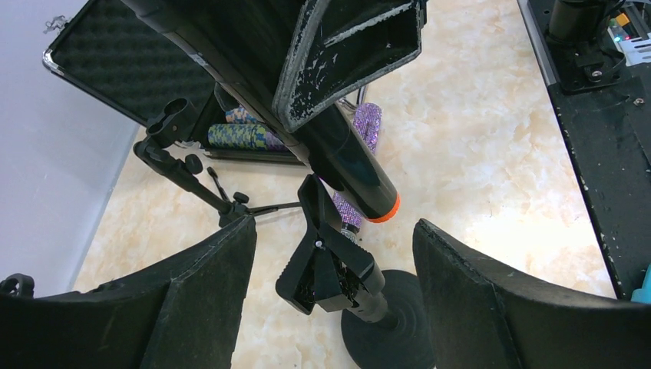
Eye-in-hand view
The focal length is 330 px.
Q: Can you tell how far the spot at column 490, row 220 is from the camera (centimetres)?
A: 37.0 cm
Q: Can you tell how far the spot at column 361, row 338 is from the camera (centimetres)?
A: 34.1 cm
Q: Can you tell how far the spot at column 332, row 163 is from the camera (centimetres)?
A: 17.9 cm
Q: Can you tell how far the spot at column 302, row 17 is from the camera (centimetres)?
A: 12.5 cm
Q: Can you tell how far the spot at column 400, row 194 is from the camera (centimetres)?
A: 41.9 cm
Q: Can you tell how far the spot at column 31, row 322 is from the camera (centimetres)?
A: 4.4 cm
